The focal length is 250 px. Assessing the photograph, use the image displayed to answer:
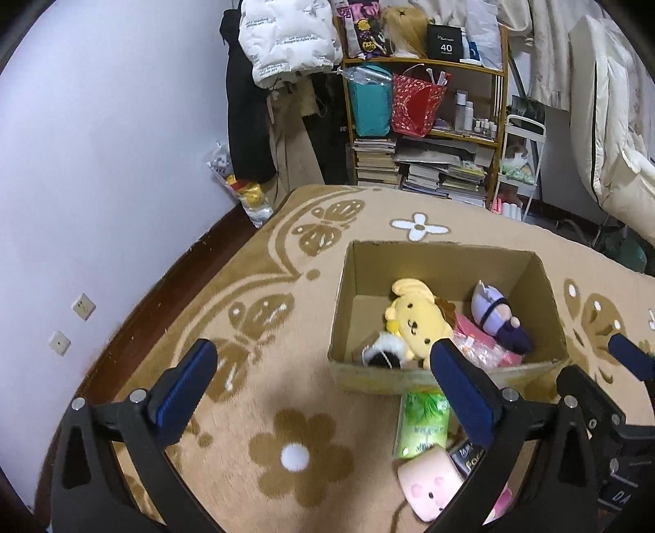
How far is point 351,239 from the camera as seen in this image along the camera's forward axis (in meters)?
0.460

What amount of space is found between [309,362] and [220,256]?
3.625 feet

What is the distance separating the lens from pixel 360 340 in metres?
0.317

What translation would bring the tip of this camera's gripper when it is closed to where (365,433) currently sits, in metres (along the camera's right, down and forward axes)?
(0.047, 0.153, 0.109)

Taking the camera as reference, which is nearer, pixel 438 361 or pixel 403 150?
pixel 438 361

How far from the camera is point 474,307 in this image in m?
0.280

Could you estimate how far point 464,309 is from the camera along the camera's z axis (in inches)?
12.57

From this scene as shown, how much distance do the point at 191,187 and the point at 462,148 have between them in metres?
1.268

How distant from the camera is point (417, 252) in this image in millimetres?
279

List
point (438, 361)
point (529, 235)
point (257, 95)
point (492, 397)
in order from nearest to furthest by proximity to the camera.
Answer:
point (492, 397) → point (438, 361) → point (529, 235) → point (257, 95)

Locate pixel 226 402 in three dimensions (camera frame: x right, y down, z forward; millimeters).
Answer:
(-128, 176, 281)

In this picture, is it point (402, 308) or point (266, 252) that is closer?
point (402, 308)

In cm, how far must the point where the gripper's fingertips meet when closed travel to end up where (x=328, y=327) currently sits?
21.8

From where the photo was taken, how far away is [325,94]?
102.9 cm

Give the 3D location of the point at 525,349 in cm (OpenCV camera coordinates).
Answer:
(24.0, 9.8, 21.9)

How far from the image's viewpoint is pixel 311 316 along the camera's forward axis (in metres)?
0.359

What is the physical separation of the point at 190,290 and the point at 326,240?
3.087ft

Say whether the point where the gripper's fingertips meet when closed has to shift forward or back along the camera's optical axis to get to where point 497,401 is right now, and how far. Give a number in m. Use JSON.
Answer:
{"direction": "back", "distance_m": 0.071}

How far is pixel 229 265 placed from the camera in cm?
48.3

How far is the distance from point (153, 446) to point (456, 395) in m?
0.102

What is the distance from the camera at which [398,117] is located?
86.2 cm

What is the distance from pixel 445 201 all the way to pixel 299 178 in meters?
0.814

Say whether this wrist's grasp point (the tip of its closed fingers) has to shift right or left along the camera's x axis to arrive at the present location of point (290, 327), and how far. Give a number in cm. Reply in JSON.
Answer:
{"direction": "left", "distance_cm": 4.7}

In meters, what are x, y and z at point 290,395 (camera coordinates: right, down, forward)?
(-0.041, 0.157, 0.283)

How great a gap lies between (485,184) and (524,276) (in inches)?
38.52

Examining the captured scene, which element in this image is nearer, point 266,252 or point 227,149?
point 266,252

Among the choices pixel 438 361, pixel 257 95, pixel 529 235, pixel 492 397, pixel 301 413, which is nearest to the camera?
pixel 492 397
